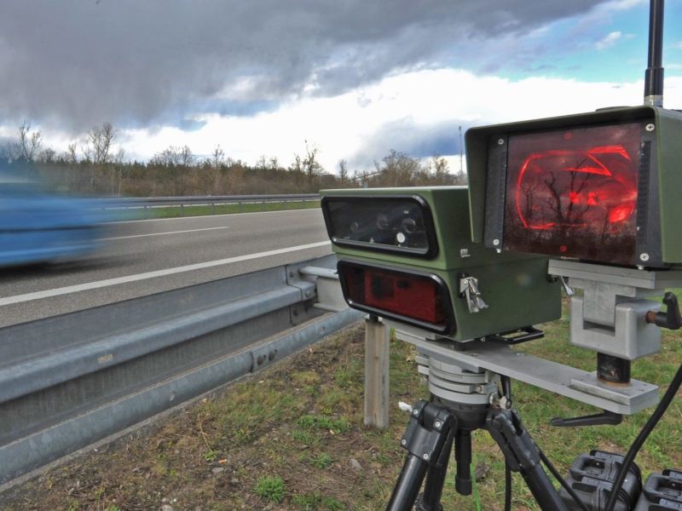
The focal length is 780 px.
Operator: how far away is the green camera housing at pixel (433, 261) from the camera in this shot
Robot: About 110.9 cm.
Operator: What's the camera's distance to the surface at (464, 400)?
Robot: I'd say 113.4 cm.
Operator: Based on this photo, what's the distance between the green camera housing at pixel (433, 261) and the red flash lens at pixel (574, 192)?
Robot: My estimate is 21.3 cm.
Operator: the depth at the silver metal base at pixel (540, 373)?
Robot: That's 109.3 cm.
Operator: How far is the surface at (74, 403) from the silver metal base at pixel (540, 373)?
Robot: Best guess: 67.4 cm.
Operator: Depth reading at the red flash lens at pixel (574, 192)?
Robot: The camera is 105.7 cm from the red flash lens at pixel (574, 192).
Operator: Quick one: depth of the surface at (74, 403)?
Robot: Roughly 115.2 cm from the viewpoint.
